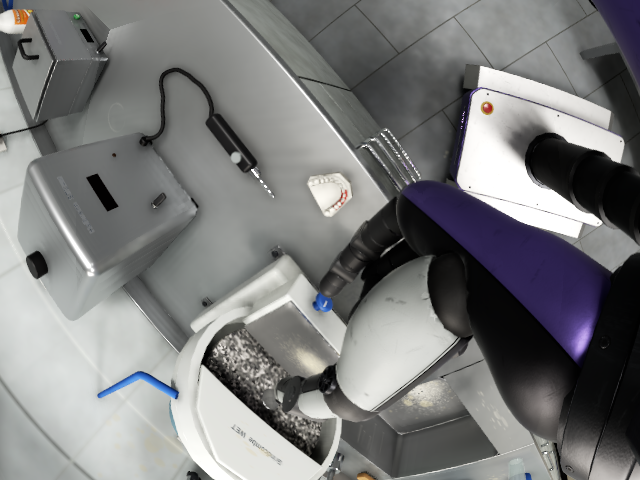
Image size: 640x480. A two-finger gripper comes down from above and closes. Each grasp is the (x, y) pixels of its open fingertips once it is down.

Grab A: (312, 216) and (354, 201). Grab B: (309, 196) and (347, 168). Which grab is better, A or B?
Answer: B

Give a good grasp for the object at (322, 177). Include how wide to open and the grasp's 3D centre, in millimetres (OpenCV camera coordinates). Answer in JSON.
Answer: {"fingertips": [[310, 168], [351, 207]], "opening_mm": 89, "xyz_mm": [17, -82, 484]}

